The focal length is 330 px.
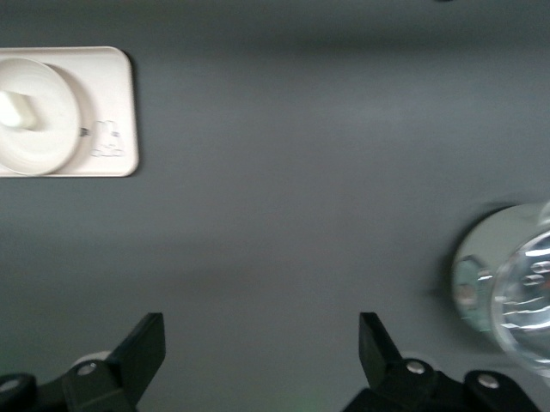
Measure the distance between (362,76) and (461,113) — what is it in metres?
0.175

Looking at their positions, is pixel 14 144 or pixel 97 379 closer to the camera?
pixel 97 379

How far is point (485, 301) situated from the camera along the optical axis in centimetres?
48.4

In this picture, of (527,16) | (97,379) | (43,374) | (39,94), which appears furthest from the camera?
(43,374)

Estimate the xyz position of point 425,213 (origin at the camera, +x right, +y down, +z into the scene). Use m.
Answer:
(0.259, 0.010, 0.578)

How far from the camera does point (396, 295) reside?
609 millimetres

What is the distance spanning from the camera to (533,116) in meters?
0.540

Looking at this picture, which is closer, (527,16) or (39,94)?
(527,16)

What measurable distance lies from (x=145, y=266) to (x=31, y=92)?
1.201ft

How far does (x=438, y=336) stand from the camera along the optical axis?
62.0 centimetres

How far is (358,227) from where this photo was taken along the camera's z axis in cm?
58.9

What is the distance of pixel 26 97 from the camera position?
0.578m

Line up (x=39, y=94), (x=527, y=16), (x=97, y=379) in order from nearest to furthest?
(x=97, y=379), (x=527, y=16), (x=39, y=94)

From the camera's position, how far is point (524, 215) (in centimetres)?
50.5

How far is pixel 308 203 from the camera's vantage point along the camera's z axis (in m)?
0.586

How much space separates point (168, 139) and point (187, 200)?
0.367 feet

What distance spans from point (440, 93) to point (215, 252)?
473mm

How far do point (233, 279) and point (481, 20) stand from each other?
0.598m

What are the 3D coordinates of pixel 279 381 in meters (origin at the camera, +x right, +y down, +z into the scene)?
(0.005, 0.346, 0.655)

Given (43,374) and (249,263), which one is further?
(43,374)

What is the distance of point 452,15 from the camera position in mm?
519

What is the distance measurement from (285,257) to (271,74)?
1.048 ft

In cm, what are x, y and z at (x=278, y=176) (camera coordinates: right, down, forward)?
(0.3, -5.4, 58.0)
